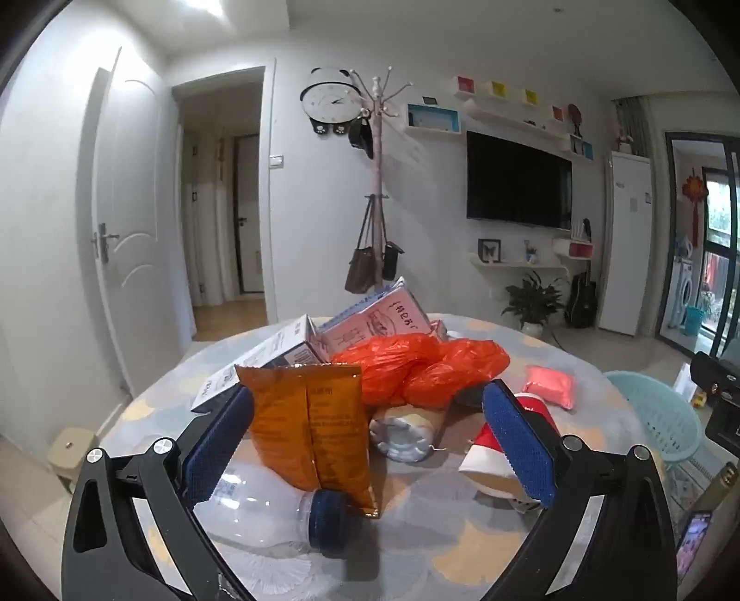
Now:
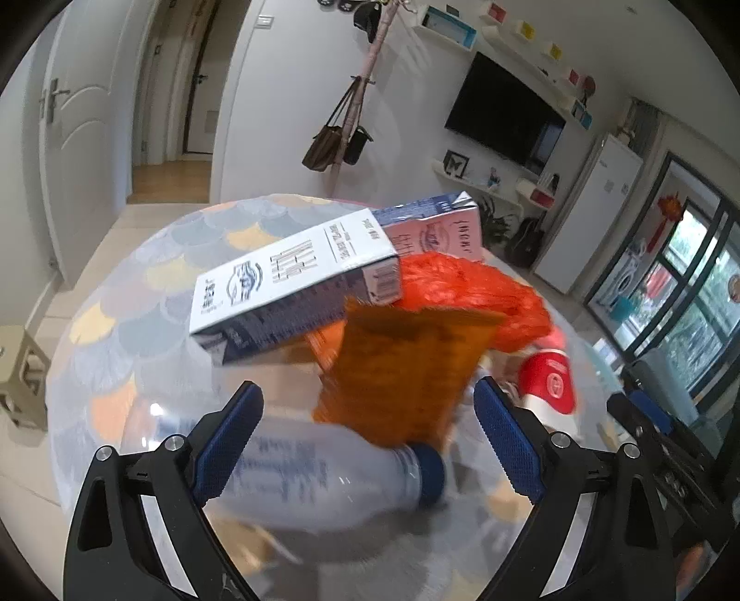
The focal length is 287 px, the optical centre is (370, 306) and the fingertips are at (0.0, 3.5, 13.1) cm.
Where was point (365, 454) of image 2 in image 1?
[275, 487]
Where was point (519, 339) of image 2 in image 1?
[435, 388]
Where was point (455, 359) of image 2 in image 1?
[328, 407]
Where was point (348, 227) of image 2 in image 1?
[286, 331]
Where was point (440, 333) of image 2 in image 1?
[309, 387]
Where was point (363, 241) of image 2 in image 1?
[290, 337]
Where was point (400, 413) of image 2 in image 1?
[302, 457]
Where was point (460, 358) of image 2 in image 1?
[332, 407]
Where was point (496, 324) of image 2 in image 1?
[354, 373]
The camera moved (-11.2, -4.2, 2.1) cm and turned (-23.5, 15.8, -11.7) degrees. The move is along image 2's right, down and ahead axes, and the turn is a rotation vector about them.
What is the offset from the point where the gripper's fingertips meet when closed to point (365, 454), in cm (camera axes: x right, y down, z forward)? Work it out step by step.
Match in image 1: (275, 487)
Lens distortion: too large to triangulate
Depth ≈ 12.4 cm
Right of the camera ≈ -0.2 cm
Down from the camera ≈ 7.1 cm
From the fingertips = (right, down, depth) - fingertips = (-0.2, 7.1, 12.4) - (0.0, 3.5, 13.1) = (-0.2, 3.6, -0.7) cm
Between the fingers? no
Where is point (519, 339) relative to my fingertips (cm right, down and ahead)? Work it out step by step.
Match in image 1: (435, 388)
Lens distortion: too large to triangulate
Depth ≈ 17.2 cm
Right of the camera ≈ 10.0 cm
Down from the camera ≈ 2.2 cm
From the fingertips = (right, down, depth) - fingertips = (10.0, 2.2, 17.2) - (0.0, 3.5, 13.1) = (10.0, -1.3, 4.1) cm
Between the fingers? no
